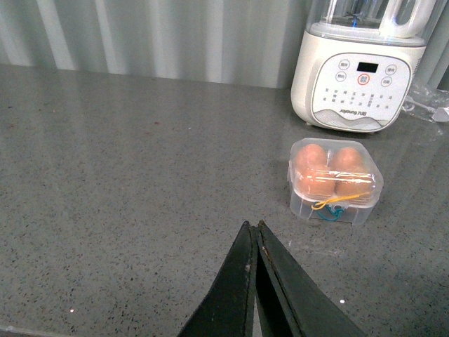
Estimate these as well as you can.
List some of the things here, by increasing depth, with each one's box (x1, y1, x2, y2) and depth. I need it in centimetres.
1. brown egg: [335, 166, 375, 199], 30.9 cm
2. clear plastic egg container: [288, 138, 383, 225], 31.3 cm
3. brown egg: [297, 164, 335, 199], 31.5 cm
4. brown egg: [295, 144, 327, 172], 34.8 cm
5. brown egg: [330, 147, 363, 172], 35.4 cm
6. white blender: [291, 0, 446, 133], 46.0 cm

